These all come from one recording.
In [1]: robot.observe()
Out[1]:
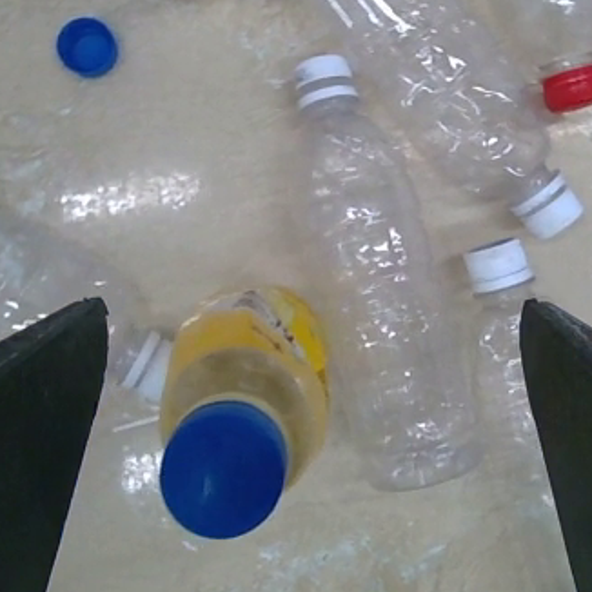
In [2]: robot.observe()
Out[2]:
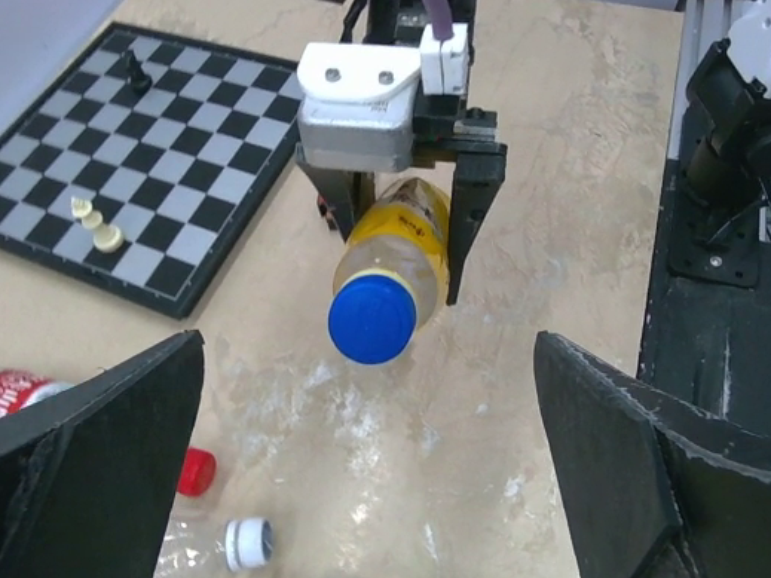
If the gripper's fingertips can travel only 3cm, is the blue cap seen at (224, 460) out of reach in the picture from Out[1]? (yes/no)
yes
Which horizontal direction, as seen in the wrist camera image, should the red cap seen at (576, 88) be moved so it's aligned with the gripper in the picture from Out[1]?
left
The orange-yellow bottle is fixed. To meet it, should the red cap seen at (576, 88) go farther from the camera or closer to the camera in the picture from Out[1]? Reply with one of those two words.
closer
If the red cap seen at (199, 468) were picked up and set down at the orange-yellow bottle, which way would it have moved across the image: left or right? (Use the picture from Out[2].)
right
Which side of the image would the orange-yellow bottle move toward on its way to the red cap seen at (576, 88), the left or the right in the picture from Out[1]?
right
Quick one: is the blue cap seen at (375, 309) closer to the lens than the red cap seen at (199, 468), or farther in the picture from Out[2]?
closer
